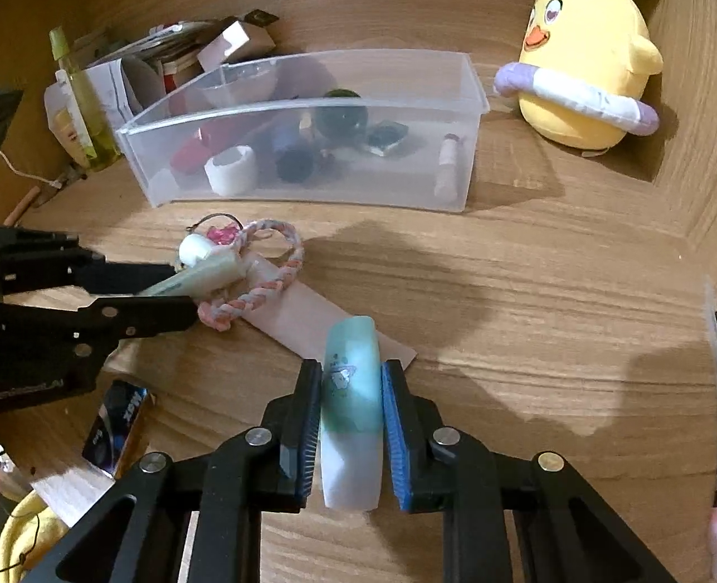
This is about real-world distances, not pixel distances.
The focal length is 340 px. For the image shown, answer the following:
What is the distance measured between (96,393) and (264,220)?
5.64 inches

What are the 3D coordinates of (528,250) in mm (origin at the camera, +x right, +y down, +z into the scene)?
(101, -24, 187)

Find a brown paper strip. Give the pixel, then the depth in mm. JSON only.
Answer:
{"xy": [309, 318], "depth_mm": 160}

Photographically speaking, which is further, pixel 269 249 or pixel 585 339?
pixel 269 249

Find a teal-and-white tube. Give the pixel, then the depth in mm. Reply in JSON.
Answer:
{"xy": [352, 413], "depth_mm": 108}

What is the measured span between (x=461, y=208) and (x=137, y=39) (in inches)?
22.17

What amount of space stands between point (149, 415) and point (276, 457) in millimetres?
104

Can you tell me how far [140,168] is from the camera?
225mm

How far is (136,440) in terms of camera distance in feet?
0.412

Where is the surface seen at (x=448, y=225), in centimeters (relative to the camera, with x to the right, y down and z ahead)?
(5.6, -4.1, 20.6)

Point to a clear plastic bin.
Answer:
[309,179]

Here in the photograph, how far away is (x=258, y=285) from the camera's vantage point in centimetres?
16.5

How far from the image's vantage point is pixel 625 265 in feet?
0.566

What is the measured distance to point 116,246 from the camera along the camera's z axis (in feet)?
0.748

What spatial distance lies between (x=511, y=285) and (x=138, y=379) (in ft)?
0.667

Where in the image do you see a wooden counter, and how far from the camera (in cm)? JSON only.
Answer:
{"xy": [549, 273], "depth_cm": 17.4}

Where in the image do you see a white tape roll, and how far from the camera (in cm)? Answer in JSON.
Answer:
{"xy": [232, 171], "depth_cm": 22.1}

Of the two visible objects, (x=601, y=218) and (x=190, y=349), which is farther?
(x=601, y=218)

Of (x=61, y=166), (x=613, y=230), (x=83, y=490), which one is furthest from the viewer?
(x=61, y=166)

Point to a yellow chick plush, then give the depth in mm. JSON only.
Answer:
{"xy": [590, 78], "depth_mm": 182}

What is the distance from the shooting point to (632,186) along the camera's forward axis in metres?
0.227

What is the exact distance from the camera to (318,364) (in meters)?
0.117

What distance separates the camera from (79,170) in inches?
13.70
